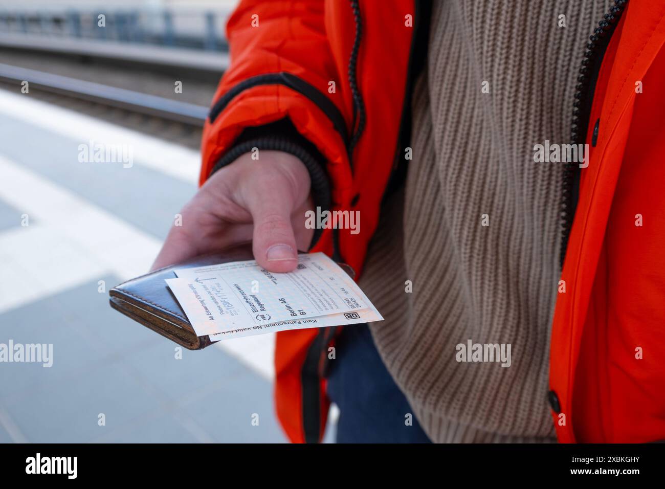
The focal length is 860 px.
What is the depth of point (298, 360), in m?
0.568
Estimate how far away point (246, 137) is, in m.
0.507
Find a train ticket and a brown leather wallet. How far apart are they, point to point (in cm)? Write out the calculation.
Train ticket: pixel (269, 296), depth ≈ 42.9 cm
Brown leather wallet: pixel (165, 304), depth ≈ 41.9 cm
Difference in the image plane ≈ 5.0 cm
Depth difference = 42.9 − 41.9 = 1.0 cm
Straight-line distance = √(difference in the image plane² + depth difference²) = √(5.0² + 1.0²) = 5.1 cm
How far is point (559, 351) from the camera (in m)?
0.429
